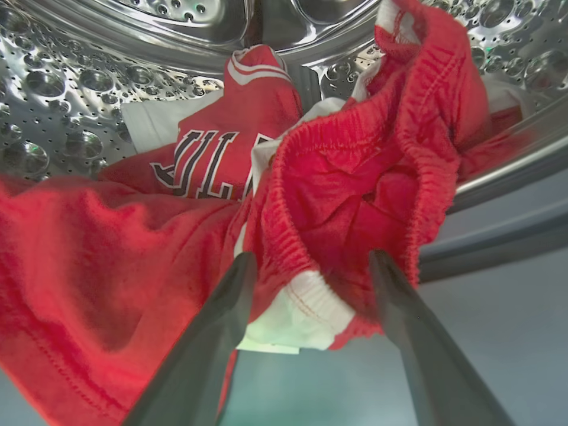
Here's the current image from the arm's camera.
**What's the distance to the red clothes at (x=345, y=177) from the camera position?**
About 4.5 in from the camera.

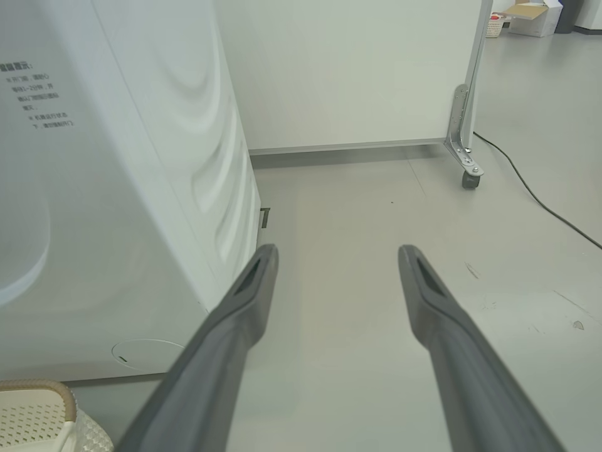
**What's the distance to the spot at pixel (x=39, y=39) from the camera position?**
About 7.4 in from the camera.

